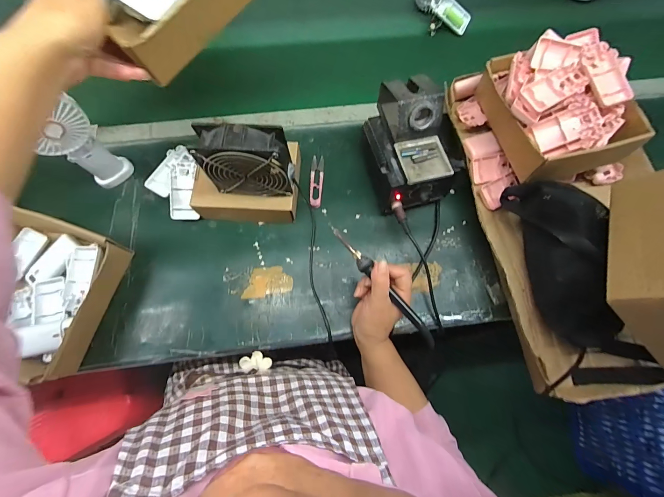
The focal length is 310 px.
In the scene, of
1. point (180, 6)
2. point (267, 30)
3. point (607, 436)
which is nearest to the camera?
point (180, 6)

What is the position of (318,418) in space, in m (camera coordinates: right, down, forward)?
(-0.013, 0.164, 0.297)

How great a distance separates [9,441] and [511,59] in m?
0.735

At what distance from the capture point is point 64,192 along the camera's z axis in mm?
515

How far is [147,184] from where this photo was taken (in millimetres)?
523

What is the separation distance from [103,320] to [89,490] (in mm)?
351

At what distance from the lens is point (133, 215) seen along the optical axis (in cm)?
53.2

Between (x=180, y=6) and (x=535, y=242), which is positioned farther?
(x=535, y=242)

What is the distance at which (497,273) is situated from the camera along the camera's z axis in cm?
49.5

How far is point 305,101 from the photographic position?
0.724 meters

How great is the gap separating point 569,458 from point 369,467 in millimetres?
1227

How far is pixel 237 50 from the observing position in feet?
2.206

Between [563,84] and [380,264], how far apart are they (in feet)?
1.319

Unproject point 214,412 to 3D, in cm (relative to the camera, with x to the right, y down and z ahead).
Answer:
(-11.1, 15.4, 28.9)

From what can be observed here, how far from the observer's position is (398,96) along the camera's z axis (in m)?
0.427

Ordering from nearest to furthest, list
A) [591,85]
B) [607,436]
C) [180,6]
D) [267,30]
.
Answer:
1. [180,6]
2. [591,85]
3. [267,30]
4. [607,436]

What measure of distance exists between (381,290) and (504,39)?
655 mm

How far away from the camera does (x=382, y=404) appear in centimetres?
33.3

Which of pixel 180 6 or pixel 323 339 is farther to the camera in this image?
pixel 323 339

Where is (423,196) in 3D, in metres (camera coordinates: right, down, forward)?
(0.144, -0.082, 0.485)

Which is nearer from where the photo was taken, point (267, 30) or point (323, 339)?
point (323, 339)

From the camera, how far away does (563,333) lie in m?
0.459

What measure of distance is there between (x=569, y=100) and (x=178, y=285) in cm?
66.0
